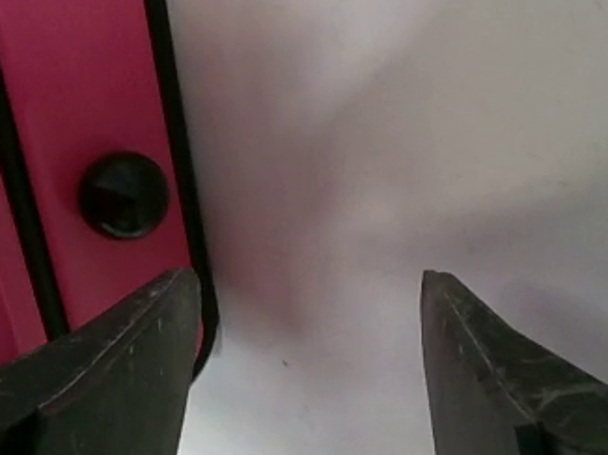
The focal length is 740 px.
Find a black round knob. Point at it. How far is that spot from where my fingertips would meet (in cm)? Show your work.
Where the fingertips would meet: at (306, 285), depth ≈ 14.9 cm
Black round knob: at (125, 185), depth ≈ 25.0 cm
Ahead = object depth - fingertip depth = 25.0 - 14.9 = 10.1 cm
Right of the fingertips ≈ -6.5 cm
Down from the fingertips ≈ -2.3 cm
Distance = √(ahead² + right² + down²) = √(10.1² + (-6.5)² + (-2.3)²) = 12.2 cm
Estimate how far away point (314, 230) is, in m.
0.224
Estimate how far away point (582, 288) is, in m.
0.147
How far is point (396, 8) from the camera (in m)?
0.166
